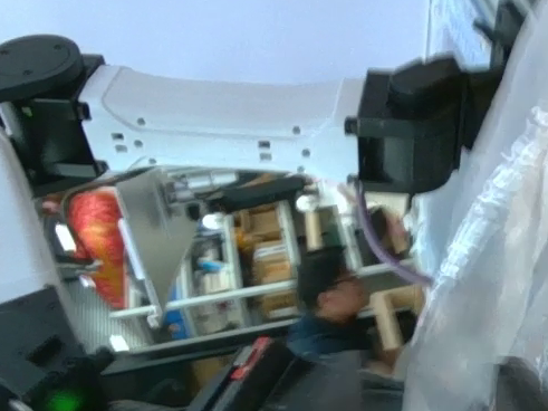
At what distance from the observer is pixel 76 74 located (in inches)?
21.49

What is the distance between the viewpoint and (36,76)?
0.536 m

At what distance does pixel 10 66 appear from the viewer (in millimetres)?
550

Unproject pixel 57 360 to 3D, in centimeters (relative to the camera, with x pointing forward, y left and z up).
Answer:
(36.9, 10.2, -7.5)

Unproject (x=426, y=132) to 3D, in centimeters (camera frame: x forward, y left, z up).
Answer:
(48.8, -10.5, 5.0)

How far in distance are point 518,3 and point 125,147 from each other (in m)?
0.322

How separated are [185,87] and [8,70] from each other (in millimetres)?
117

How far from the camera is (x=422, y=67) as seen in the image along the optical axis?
509 millimetres

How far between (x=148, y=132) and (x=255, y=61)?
36.4 centimetres

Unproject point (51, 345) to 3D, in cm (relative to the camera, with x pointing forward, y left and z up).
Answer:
(37.3, 10.5, -6.9)

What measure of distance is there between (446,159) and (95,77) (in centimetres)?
25.5

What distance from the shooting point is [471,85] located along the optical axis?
0.510 m

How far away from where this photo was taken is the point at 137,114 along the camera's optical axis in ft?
1.737

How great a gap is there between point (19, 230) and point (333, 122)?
204 mm

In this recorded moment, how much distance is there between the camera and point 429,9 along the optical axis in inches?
33.12

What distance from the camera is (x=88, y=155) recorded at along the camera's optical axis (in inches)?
22.05

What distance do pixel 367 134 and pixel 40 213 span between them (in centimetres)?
21.4

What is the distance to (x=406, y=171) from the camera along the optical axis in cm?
50.1
